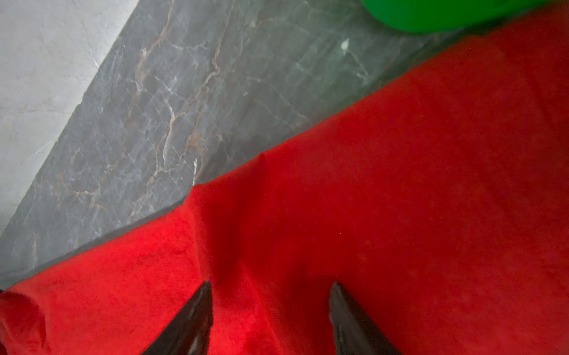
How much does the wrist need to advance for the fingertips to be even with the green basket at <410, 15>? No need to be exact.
4 centimetres

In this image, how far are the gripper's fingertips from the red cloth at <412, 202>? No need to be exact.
7 centimetres

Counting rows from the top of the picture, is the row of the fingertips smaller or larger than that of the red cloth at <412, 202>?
Larger

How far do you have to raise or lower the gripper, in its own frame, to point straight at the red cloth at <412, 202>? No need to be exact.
Up by 4 centimetres

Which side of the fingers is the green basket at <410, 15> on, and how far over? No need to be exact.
Right by 6 centimetres

